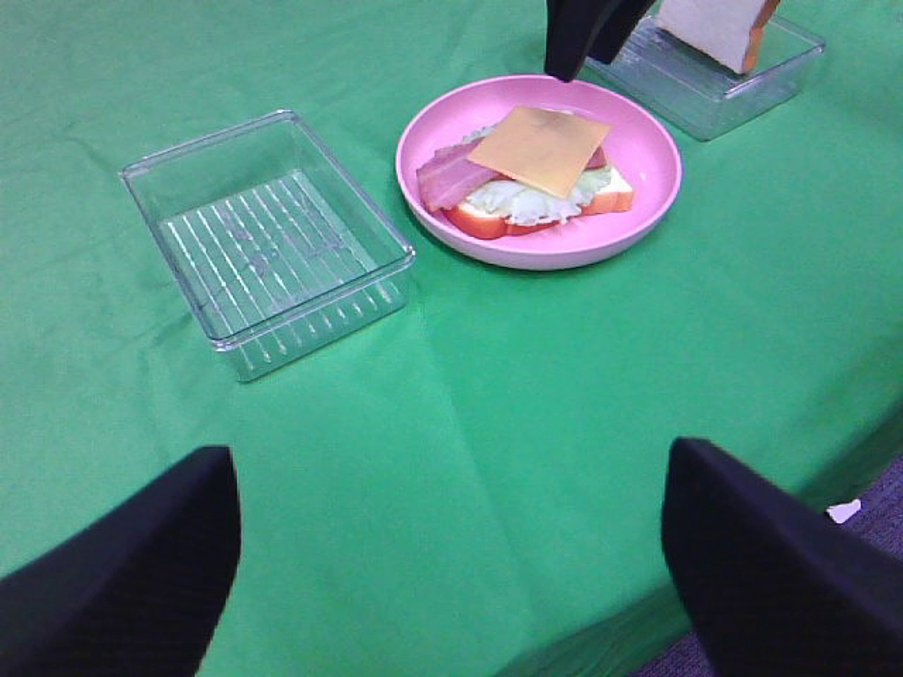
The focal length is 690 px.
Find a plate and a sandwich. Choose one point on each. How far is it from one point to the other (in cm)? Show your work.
Plate: at (641, 148), depth ≈ 54.6 cm
Sandwich: at (518, 177), depth ≈ 49.5 cm
Offset across the image ≈ 10.5 cm
Depth offset = 54.6 - 49.5 = 5.1 cm
Total distance = √(offset across the image² + depth offset²) = √(10.5² + 5.1²) = 11.7 cm
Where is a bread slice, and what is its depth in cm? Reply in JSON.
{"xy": [723, 28], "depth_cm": 62.8}
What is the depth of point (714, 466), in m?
0.105
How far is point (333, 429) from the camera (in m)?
0.406
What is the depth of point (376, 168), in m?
0.562
